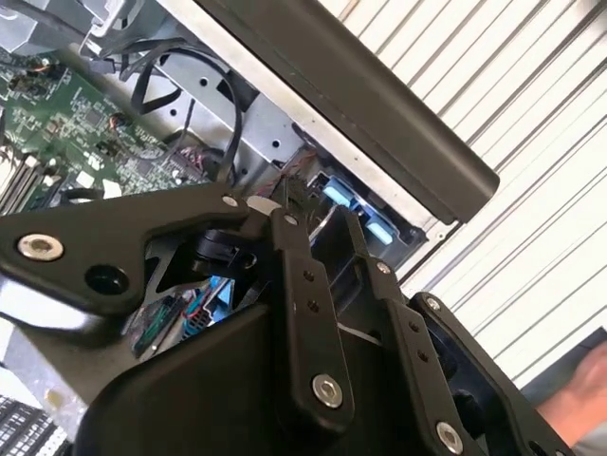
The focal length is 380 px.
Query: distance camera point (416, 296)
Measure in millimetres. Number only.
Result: 116
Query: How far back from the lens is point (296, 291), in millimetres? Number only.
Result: 85
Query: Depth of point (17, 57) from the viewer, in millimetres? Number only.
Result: 310
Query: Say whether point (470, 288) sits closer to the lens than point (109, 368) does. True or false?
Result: false
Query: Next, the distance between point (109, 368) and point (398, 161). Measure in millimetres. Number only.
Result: 157
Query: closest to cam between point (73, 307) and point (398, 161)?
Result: point (73, 307)
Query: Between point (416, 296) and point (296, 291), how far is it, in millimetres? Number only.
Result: 49
